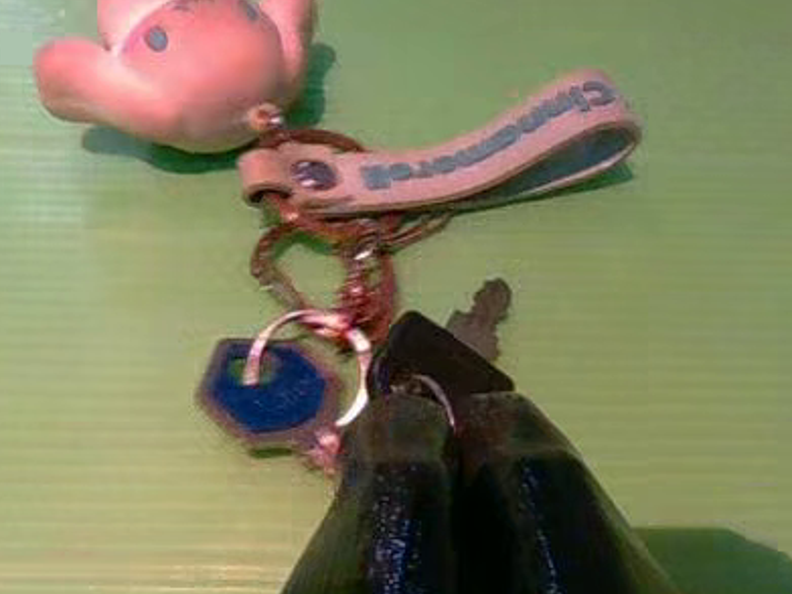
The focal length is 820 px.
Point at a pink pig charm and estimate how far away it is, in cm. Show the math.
Position in the image: (177, 63)
Opposite edges: (57, 40), (305, 76)
Apparent size = √((305 − 57)² + (76 − 40)²) = 251 px
Physical size ≈ 4.4 cm
Distance from the camera = focal length × physical size / apparent size = 820 × 4.4 / 251 = 14.4 cm
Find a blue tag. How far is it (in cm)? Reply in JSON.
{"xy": [264, 392], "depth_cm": 12.5}
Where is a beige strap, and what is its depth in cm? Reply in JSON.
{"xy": [470, 144], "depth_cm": 14.8}
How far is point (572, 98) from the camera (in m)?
0.143
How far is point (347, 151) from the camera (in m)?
0.152
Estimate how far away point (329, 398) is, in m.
0.125
